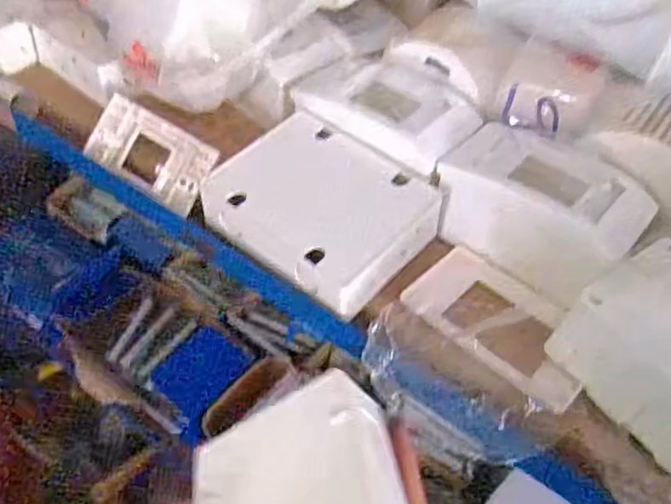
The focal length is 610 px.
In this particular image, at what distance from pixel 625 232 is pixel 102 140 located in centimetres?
38.7

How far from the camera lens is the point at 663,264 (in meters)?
0.372

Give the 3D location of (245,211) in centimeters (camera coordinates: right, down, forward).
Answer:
(-6.2, -2.8, 42.1)

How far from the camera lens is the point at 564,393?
0.354 meters

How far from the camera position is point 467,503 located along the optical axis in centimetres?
72.9

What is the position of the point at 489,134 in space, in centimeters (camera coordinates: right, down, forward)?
(11.1, -8.6, 44.0)

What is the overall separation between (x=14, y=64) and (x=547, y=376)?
51.3 centimetres

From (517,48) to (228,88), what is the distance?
0.219m

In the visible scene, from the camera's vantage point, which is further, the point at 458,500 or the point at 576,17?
the point at 458,500

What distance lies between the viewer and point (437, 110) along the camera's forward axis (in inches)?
17.23

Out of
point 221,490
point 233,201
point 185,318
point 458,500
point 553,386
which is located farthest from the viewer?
point 185,318

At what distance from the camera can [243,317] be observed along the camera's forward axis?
94.4 centimetres

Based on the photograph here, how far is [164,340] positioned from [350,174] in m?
0.585

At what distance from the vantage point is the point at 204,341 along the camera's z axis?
0.924 meters

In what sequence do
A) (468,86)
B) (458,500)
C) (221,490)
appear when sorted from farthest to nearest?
(458,500) → (468,86) → (221,490)

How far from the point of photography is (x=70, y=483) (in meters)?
0.788

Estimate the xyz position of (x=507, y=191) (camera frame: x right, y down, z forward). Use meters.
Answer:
(0.115, -0.041, 0.405)

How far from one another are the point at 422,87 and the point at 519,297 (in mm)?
170

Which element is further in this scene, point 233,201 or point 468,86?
point 468,86

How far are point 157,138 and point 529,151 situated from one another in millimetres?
274

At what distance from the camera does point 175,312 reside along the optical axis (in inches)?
37.29

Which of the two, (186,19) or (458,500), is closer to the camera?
(186,19)

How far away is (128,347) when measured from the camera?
89.4 centimetres
